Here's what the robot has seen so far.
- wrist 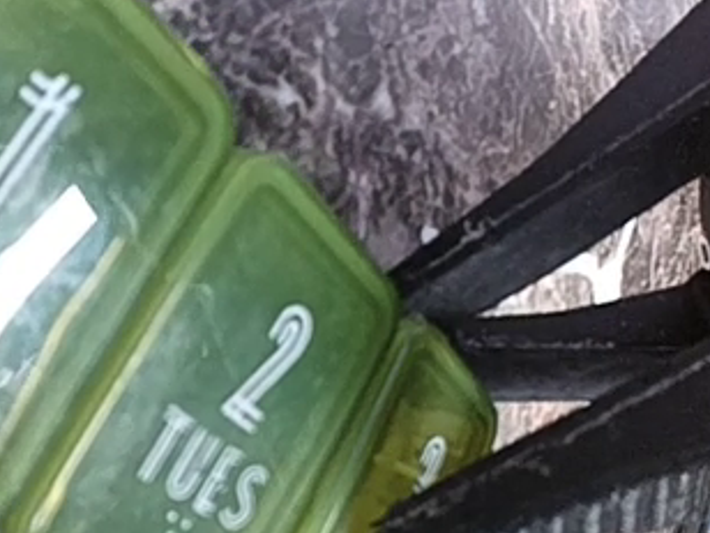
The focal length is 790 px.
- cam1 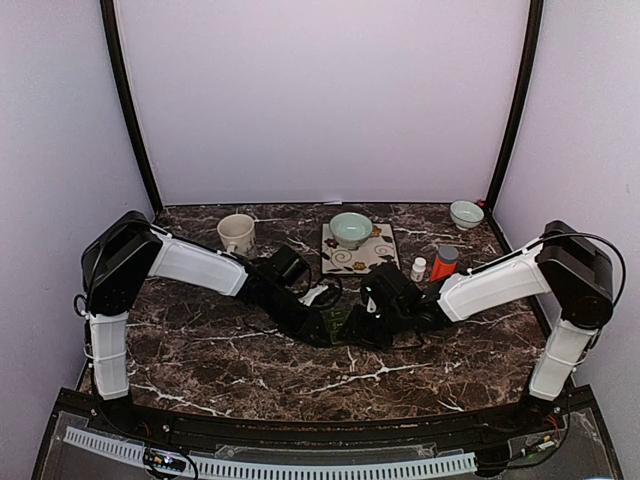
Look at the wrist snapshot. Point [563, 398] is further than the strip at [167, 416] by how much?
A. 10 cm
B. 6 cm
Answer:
B
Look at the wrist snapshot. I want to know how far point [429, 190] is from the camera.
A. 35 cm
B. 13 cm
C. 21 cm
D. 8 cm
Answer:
B
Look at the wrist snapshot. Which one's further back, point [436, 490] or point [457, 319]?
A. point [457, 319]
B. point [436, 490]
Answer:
A
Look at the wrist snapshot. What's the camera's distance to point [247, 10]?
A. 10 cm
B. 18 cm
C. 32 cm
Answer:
A
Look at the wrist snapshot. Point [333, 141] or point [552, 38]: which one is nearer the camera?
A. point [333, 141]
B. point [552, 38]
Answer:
A
